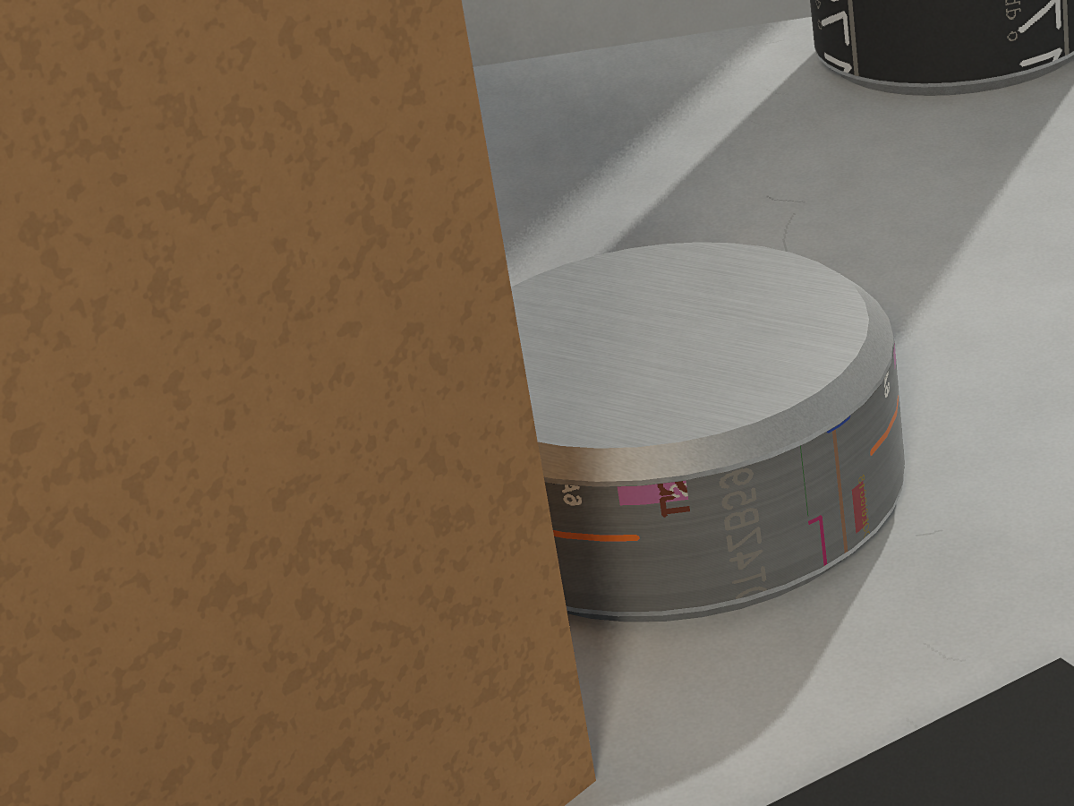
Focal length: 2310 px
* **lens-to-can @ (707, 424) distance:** 383 mm.
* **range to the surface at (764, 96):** 598 mm.
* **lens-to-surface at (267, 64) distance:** 280 mm.
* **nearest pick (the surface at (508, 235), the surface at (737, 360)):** The surface at (737, 360).
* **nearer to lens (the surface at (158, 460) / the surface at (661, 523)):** The surface at (158, 460).
